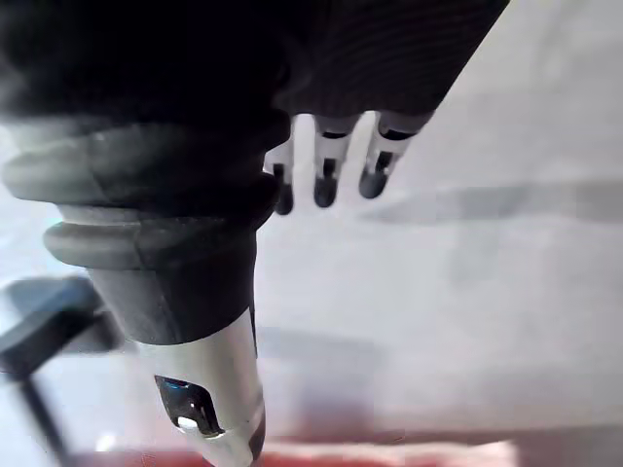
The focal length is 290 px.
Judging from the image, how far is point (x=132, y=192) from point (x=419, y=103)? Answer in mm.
It's about 77 millimeters.
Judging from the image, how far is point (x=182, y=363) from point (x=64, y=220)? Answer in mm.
It's about 41 millimeters.
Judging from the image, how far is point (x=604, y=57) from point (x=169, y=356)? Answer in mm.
It's about 282 millimeters.
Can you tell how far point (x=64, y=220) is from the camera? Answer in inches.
2.2 inches.
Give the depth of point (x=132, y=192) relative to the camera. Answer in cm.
4.8 centimeters or so.
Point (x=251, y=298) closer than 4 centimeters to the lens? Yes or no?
no
